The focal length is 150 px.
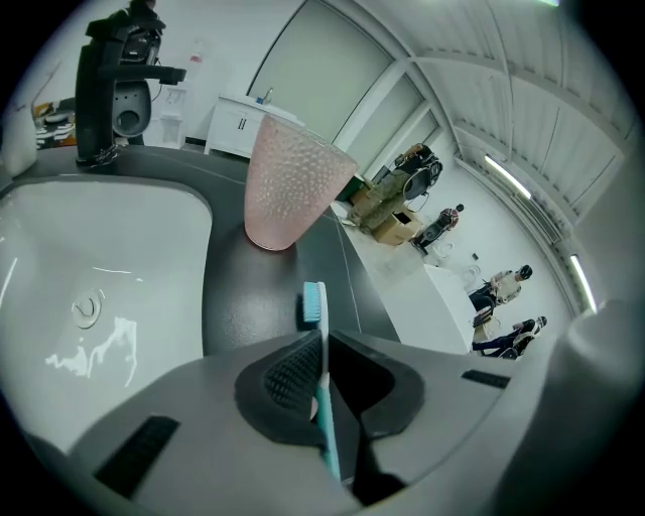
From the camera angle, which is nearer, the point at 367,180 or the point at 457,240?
the point at 367,180

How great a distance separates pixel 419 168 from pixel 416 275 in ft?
3.830

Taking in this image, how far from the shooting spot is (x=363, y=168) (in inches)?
111.82

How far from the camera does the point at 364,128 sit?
213.5 centimetres

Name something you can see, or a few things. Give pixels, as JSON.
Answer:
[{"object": "dark table", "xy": [253, 293]}, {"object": "pink cup", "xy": [293, 182]}, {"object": "toothbrush", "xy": [314, 303]}, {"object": "black tap", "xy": [102, 92]}, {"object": "white basin", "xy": [92, 273]}]

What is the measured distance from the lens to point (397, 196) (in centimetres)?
159.8

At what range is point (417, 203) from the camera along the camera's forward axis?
154.80 inches

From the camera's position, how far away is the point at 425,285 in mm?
1055

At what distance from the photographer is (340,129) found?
2122mm

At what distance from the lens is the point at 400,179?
56.99 inches

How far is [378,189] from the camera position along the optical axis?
1616mm

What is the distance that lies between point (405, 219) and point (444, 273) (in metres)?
1.209

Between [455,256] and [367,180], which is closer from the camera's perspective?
[367,180]

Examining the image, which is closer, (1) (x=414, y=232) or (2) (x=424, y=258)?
(1) (x=414, y=232)

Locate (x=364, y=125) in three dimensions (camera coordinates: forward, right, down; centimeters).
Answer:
(208.5, 74.0, -229.3)

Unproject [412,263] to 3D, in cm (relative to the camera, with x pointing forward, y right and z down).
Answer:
(278.2, 182.9, 11.9)

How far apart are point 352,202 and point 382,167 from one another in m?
1.273

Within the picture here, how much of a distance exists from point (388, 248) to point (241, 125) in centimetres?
272.3
